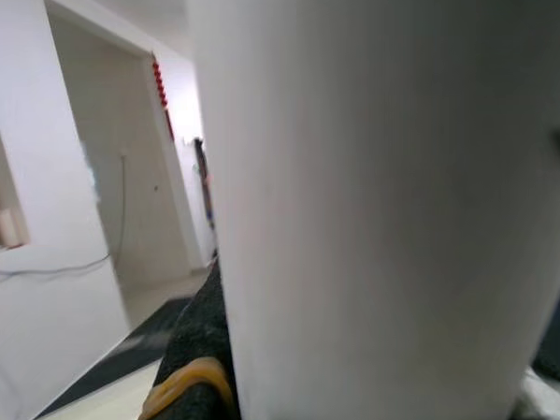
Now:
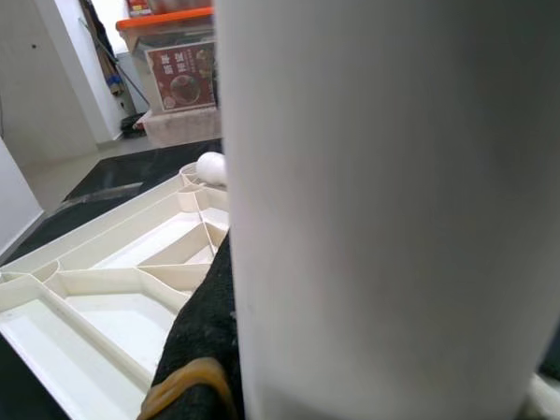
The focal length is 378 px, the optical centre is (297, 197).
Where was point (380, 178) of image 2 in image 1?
out of view
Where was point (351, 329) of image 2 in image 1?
out of view
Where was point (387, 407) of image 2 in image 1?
out of view
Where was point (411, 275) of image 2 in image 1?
out of view
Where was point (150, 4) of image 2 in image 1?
hidden
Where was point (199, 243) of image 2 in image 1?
hidden
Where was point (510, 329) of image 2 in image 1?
out of view
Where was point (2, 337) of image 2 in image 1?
out of view
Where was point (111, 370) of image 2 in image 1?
out of view
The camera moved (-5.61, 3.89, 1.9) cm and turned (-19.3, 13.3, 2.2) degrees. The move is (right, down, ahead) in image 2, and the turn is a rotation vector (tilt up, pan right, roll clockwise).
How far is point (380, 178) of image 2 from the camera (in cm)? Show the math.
In image 1: out of view, so can't triangulate
Estimated depth ≈ 4.8 cm
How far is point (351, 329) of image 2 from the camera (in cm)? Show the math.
In image 1: out of view, so can't triangulate
Estimated depth ≈ 5.5 cm
